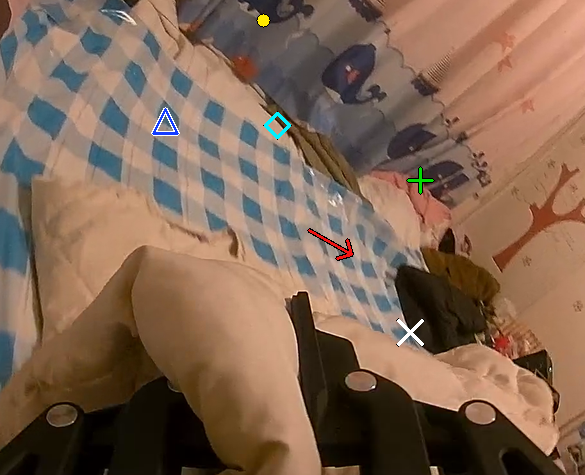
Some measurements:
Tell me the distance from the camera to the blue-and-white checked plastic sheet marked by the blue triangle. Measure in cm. 70.7 centimeters
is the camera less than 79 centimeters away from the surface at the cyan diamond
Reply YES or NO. NO
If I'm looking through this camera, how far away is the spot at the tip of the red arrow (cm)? 108.1 centimeters
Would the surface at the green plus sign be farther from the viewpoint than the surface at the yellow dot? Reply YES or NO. YES
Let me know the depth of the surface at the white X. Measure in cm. 106.8 centimeters
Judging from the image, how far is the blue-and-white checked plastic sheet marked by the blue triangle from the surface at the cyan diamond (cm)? 41.1 centimeters
